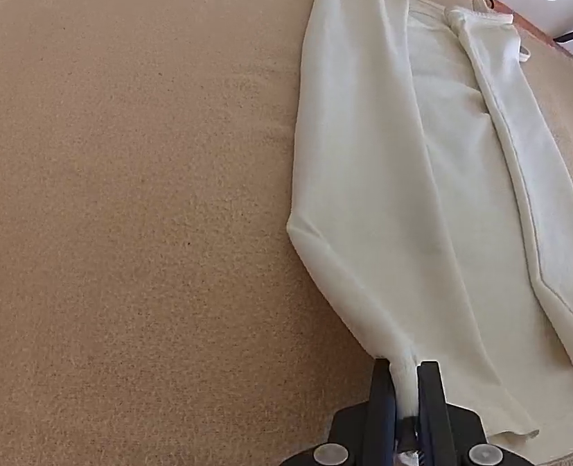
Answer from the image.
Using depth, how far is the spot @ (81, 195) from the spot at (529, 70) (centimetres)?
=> 43.9 cm
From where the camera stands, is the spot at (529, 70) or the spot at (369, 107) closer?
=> The spot at (369, 107)
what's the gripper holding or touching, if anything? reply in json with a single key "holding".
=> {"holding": "white fabric"}
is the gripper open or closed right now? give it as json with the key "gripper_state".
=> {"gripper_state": "closed"}
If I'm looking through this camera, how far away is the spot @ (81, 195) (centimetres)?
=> 16.1 cm
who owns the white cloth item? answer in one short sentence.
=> i can't tell who owns it from the photo.
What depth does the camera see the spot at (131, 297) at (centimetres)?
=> 14.7 cm
